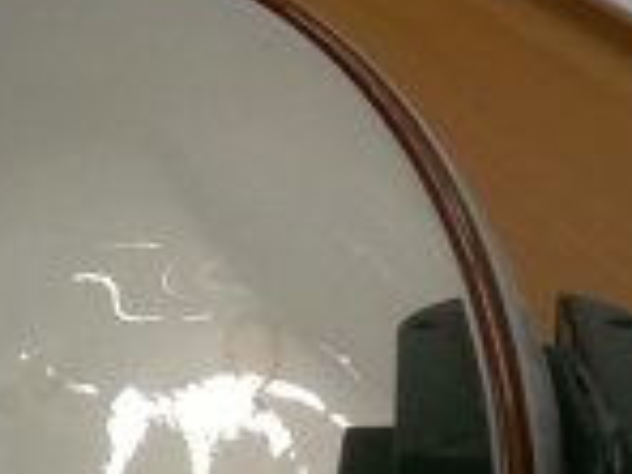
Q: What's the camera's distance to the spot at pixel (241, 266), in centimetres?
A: Approx. 16.4 centimetres.
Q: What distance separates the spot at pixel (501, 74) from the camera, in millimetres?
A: Approx. 243 millimetres.
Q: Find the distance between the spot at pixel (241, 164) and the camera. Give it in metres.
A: Approx. 0.141 metres.
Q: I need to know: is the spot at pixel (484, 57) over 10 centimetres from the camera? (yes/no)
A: Yes.
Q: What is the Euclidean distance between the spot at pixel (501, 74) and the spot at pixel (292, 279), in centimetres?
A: Approx. 11.2 centimetres.
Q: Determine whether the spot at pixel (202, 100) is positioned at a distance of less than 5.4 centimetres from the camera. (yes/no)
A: No.
